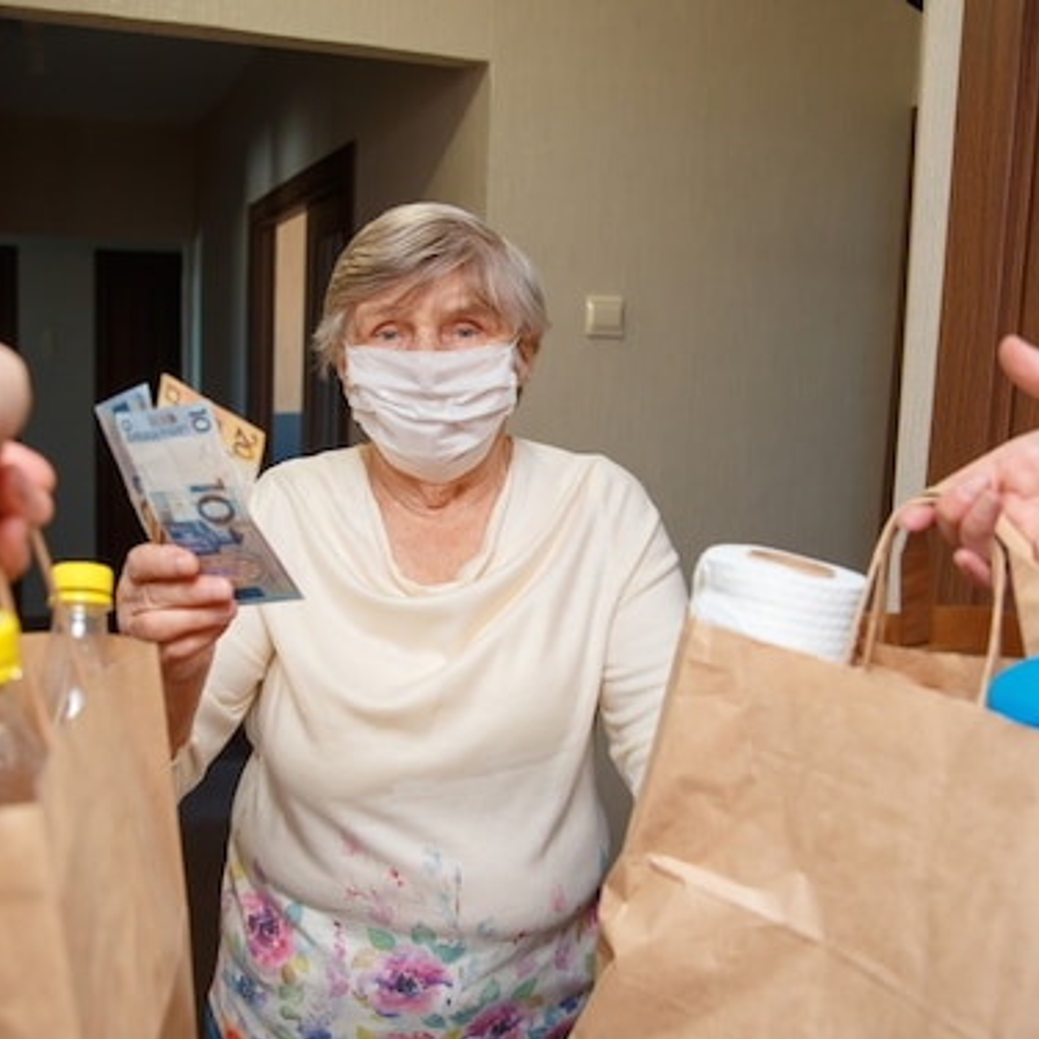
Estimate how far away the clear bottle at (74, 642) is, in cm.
70.9
